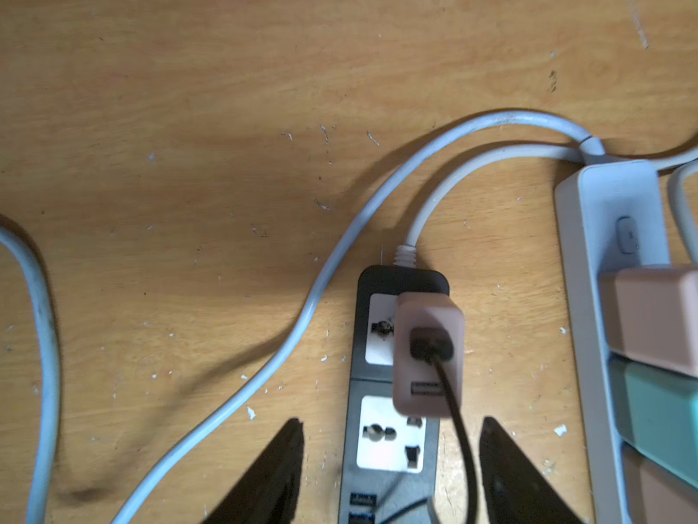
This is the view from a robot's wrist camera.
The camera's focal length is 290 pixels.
farther item, the surface at (658, 361) vs the black power strip at (390, 480) ... The black power strip at (390, 480).
the pink charger at (427, 404) range from camera ... 10 centimetres.
larger camera distance the surface at (649, 495) or the surface at (447, 76) ... The surface at (447, 76).
distance from camera to the surface at (490, 118) ... 17 centimetres.
the surface at (682, 171) distance from lens ... 15 centimetres.
